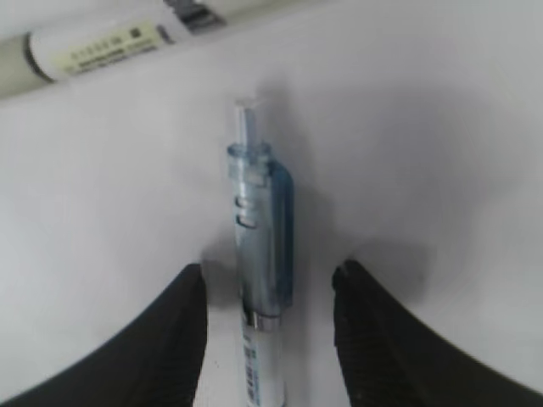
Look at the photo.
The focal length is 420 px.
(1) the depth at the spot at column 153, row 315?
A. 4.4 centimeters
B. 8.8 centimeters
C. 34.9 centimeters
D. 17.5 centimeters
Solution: B
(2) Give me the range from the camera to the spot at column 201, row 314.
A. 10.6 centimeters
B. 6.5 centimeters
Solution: A
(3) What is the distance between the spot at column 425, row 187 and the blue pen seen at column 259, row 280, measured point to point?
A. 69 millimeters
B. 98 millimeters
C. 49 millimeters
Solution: C
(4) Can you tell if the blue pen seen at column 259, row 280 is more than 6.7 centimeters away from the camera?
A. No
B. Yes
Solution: B
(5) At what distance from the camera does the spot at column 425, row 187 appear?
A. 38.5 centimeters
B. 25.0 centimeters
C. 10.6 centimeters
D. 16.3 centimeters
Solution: C
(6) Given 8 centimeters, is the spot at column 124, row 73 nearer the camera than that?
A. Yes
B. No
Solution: B
